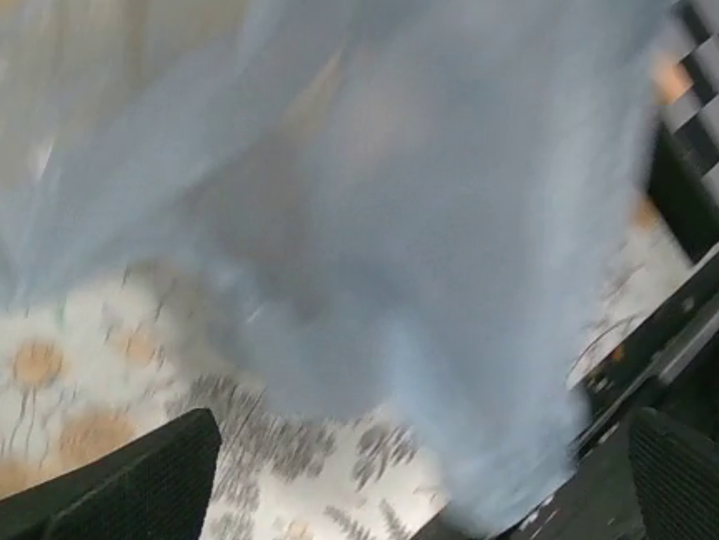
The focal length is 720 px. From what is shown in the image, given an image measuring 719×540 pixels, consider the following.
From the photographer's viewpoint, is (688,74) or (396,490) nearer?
(396,490)

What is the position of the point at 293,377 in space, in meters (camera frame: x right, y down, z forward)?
(-0.029, 0.049, 0.327)

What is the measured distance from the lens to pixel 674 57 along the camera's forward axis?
476mm

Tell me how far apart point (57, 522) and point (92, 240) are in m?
0.24

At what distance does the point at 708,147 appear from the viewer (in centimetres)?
46.7

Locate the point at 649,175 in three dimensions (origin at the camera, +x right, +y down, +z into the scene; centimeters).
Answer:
(19.7, -6.4, 47.3)

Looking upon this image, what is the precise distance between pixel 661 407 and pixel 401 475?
0.19m

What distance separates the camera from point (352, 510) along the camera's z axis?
324 millimetres

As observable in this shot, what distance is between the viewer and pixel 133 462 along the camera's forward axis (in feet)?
0.37

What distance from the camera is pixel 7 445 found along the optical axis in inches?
10.93

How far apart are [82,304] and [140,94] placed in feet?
0.30

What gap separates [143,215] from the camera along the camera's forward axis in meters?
0.32

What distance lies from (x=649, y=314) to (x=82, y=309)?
1.100 ft

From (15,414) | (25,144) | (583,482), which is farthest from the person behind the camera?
(583,482)

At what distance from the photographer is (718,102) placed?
19.14 inches

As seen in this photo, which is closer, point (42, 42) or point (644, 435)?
point (644, 435)

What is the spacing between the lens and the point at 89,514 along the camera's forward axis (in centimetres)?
9.6
